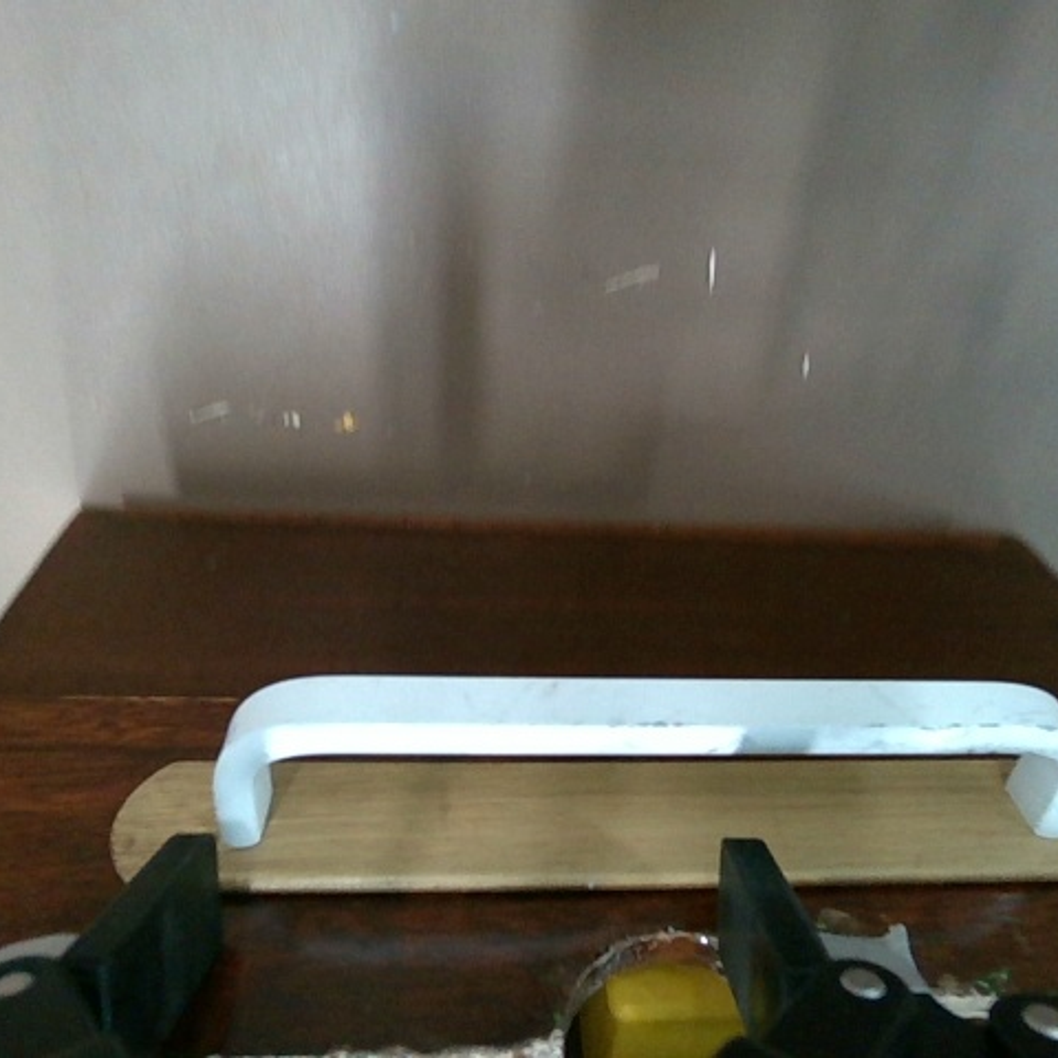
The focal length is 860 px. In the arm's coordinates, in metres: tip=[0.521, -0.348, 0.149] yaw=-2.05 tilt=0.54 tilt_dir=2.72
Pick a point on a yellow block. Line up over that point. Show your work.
Yellow block: pixel (666, 1008)
Spot straight below the gripper: (471, 861)
Gap right in the image: about 0.032 m
Gap up in the image: about 0.003 m
Image right, in the arm's axes = (cos(yaw), sin(yaw)) = (cos(-2.05), sin(-2.05)) = (-0.461, -0.887)
Image up, in the arm's axes = (-sin(yaw), cos(yaw)) = (0.887, -0.461)
Move = gap right * image right + gap up * image up = 0.032 * (-0.461, -0.887) + 0.003 * (0.887, -0.461) = (-0.012, -0.030) m
Goal = tip + move = (0.521, -0.348) + (-0.012, -0.030) = (0.509, -0.378) m
Length of the move = sqrt((-0.012)^2 + (-0.030)^2) = 0.032 m
Lined up before the move (within 0.02 m)? 0.032 >= 0.02, so no
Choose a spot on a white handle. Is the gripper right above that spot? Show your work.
White handle: pixel (314, 715)
Spot straight below the gripper: (471, 861)
Gap right in the image: about -0.025 m
Gap up in the image: about 0.038 m
Image right, in the arm's axes = (cos(yaw), sin(yaw)) = (cos(-2.05), sin(-2.05)) = (-0.461, -0.887)
Image up, in the arm's axes = (-sin(yaw), cos(yaw)) = (0.887, -0.461)
Move = gap right * image right + gap up * image up = -0.025 * (-0.461, -0.887) + 0.038 * (0.887, -0.461) = (0.045, 0.005) m
Goal = tip + move = (0.521, -0.348) + (0.045, 0.005) = (0.566, -0.343) m
Length of the move = sqrt(0.045^2 + 0.005^2) = 0.045 m
Lined up (within 0.02 m)? 0.045 >= 0.02, so no
